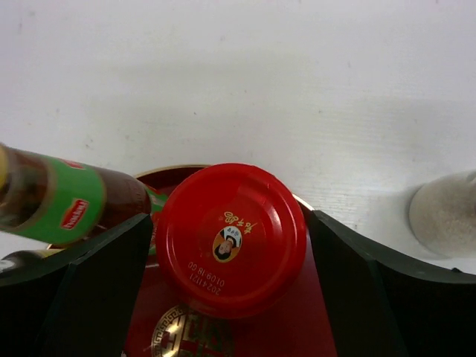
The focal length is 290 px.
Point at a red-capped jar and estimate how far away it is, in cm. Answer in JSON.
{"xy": [232, 226], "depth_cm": 12.6}
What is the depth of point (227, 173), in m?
0.13
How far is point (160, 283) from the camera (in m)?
0.26
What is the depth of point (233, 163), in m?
0.13
